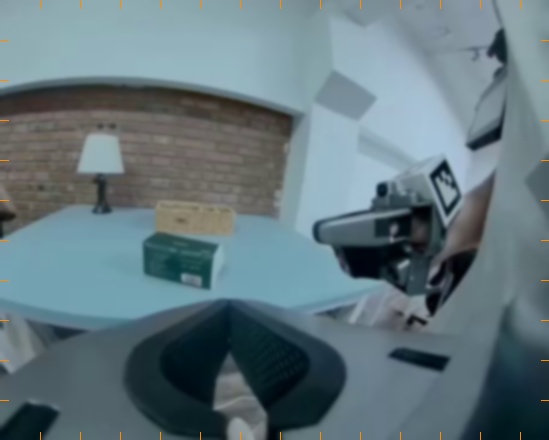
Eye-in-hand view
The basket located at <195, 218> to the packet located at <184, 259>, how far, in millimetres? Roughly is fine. About 325 mm apart.
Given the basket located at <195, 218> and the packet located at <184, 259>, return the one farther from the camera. The basket is the more distant one.
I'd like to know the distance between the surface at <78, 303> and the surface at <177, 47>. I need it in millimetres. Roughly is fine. That's roughly 1085 mm.
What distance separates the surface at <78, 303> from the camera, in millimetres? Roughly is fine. Maybe 185 mm.
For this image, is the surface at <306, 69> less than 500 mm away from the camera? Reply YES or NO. NO
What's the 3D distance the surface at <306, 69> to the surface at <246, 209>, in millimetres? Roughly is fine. Around 967 mm.
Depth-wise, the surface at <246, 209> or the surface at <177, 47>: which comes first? It looks like the surface at <177, 47> is nearer.
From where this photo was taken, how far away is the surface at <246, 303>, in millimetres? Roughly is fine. It's roughly 104 mm from the lens.
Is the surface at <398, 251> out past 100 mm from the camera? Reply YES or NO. YES
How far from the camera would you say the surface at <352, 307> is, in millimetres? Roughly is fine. The depth is 578 mm.
